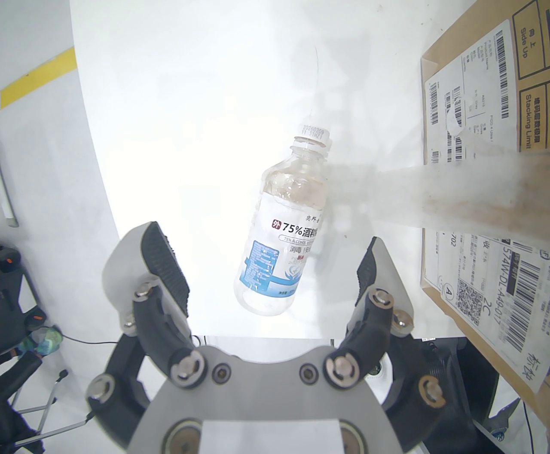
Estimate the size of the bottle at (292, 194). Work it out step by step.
Actual span ≈ 17.3 cm
Endpoints: (261, 314), (311, 125)
Span in pixels = √((311 − 261)² + (314 − 125)²) = 196 px
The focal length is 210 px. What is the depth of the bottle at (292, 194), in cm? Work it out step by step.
Distance from the camera = focal length × actual span / span in pixels = 210 × 17.3 / 196 = 18.5 cm
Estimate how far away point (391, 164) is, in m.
0.202
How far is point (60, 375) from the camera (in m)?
1.395
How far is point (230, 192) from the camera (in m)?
0.237
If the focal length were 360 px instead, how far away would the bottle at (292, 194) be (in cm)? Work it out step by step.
Distance from the camera = focal length × actual span / span in pixels = 360 × 17.3 / 196 = 31.8 cm
